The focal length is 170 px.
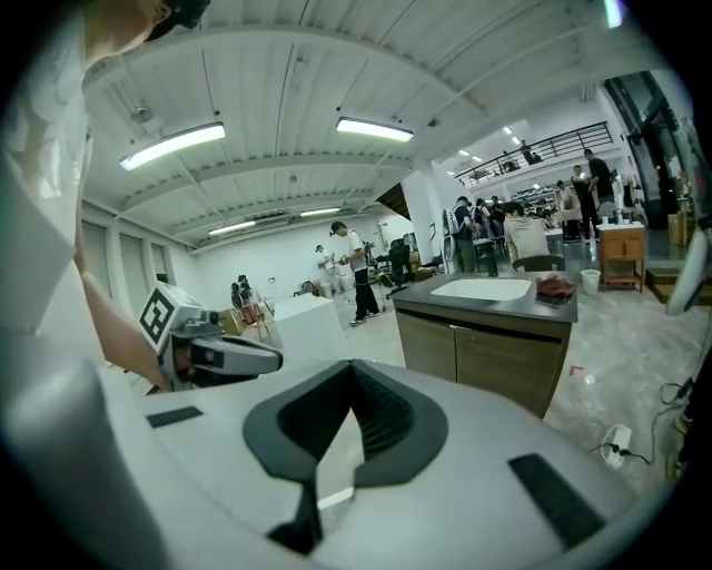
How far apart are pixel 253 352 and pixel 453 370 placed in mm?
789

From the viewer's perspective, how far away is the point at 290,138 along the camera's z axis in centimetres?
179.3

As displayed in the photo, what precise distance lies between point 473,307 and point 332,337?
69.18 inches

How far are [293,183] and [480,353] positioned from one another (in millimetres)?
3705

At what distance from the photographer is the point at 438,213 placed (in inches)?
120.03

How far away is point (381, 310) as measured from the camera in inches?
110.40

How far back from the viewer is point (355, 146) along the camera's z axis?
7.645ft

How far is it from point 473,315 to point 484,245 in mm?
448

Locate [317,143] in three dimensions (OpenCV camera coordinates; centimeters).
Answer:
(-55.9, -208.6, 204.4)

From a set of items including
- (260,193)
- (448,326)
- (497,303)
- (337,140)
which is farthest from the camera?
(260,193)

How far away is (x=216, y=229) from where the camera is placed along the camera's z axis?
3.157m

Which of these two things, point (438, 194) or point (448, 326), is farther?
point (438, 194)

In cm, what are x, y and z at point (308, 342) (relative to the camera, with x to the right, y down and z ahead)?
(-55.4, 71.4, 189.8)

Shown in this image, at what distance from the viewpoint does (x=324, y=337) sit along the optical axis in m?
1.964

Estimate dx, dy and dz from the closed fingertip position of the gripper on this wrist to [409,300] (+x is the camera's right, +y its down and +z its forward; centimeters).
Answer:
(26.8, 3.0, 66.5)

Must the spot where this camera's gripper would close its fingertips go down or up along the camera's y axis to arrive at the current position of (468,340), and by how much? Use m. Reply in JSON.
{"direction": "down", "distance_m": 0.161}

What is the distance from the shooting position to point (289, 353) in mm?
1821

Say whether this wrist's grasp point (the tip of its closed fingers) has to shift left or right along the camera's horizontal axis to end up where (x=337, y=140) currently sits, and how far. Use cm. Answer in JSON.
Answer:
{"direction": "left", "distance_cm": 25.9}

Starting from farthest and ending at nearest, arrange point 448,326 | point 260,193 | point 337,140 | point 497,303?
1. point 260,193
2. point 337,140
3. point 448,326
4. point 497,303

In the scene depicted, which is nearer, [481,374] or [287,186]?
[481,374]

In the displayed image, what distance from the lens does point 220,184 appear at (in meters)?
2.091

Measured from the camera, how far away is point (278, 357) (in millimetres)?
167

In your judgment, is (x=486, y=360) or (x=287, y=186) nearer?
(x=486, y=360)

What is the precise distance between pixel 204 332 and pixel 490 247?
105.7 cm

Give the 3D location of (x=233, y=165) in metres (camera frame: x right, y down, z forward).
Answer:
(-1.776, -1.709, 1.817)

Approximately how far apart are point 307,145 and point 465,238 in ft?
9.062

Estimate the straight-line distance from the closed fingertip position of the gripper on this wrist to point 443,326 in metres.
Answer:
0.655
